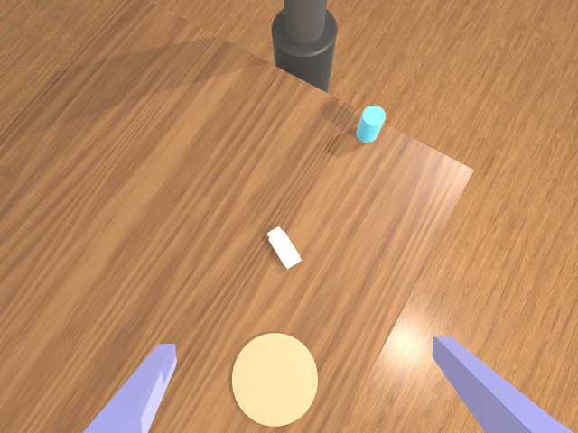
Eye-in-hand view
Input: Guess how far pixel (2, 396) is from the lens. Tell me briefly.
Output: The depth of pixel (2, 396) is 0.367 m.
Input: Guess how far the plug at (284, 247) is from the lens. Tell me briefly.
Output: The depth of the plug at (284, 247) is 0.390 m.
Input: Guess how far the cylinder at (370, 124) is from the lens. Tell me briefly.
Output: The depth of the cylinder at (370, 124) is 0.387 m.
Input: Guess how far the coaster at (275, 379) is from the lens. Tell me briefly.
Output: The depth of the coaster at (275, 379) is 0.361 m.
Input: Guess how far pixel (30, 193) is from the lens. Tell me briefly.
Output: The depth of pixel (30, 193) is 0.423 m.
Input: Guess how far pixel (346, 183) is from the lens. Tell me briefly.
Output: The depth of pixel (346, 183) is 0.417 m.
